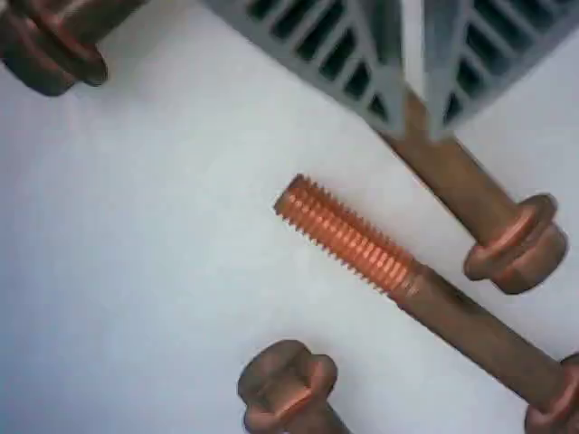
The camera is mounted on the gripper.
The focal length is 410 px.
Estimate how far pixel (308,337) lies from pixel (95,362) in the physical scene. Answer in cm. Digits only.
8.9
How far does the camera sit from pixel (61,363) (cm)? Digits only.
16.7
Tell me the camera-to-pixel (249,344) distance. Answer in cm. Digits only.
17.7
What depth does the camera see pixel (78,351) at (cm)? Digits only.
16.9
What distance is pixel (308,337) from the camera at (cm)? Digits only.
18.0
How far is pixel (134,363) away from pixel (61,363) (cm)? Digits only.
2.9
